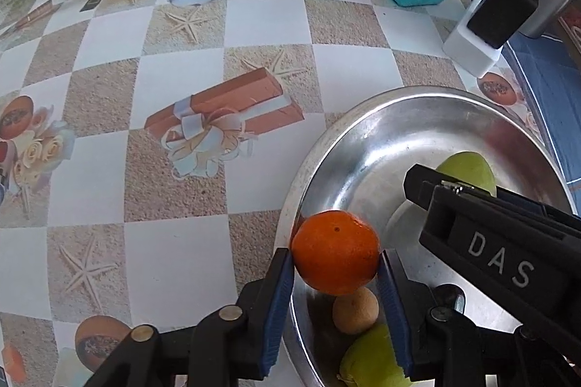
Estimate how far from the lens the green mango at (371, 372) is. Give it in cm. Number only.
11.6
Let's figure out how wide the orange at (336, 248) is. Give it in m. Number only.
0.034
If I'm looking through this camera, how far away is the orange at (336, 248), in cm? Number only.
10.7
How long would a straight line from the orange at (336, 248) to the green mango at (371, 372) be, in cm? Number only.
6.6
